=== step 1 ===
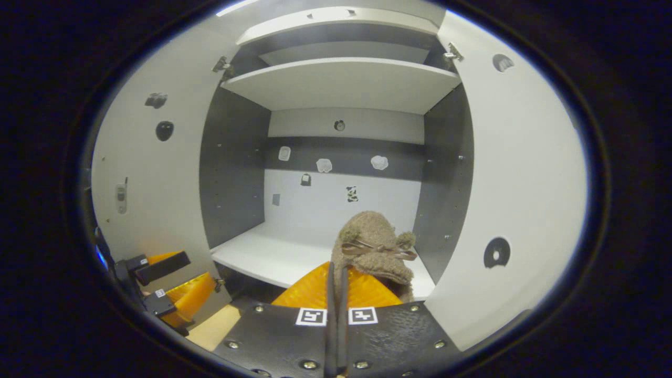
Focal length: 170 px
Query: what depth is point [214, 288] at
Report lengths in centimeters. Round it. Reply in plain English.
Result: About 26 cm.
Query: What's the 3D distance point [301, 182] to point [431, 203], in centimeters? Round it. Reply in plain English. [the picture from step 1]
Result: Best guess: 38 cm.
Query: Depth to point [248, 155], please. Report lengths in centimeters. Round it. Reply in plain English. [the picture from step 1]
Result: Estimated at 43 cm.
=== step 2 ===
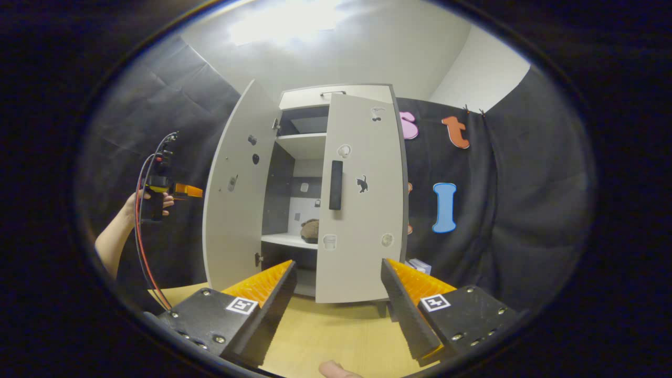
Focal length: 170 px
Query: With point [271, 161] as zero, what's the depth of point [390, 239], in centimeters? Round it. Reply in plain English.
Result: I'd say -18 cm.
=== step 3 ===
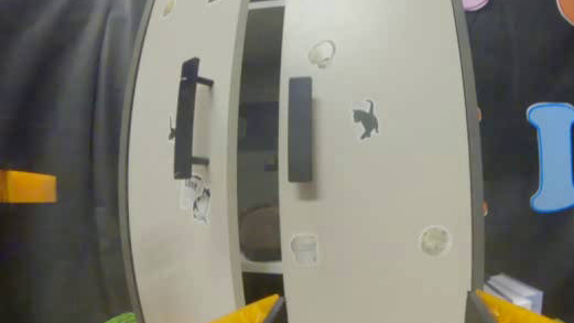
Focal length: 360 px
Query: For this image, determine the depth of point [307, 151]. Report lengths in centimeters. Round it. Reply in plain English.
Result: The depth is 40 cm.
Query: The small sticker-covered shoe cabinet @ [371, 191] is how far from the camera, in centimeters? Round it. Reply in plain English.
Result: 42 cm or so.
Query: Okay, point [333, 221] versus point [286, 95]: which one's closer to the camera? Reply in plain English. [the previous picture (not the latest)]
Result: Should be point [333, 221].
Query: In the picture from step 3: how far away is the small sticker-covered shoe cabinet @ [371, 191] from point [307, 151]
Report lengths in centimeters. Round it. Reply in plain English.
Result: 10 cm
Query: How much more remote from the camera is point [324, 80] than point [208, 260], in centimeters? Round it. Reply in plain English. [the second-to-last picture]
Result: The gap is 135 cm.
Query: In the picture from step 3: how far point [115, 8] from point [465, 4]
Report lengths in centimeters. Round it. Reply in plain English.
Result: Best guess: 100 cm.
